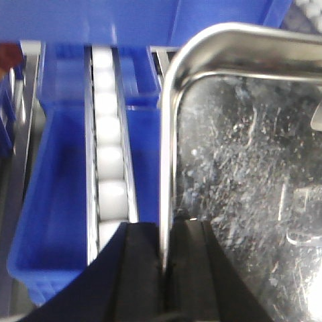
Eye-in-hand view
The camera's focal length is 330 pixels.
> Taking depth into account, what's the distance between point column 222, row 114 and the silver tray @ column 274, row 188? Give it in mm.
~48 millimetres
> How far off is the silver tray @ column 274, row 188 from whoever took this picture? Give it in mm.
~176 millimetres
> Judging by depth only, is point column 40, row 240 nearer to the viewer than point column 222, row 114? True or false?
false
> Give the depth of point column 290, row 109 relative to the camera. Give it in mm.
~182 millimetres
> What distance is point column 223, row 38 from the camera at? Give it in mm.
~145 millimetres
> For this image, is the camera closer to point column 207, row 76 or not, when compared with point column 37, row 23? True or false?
true
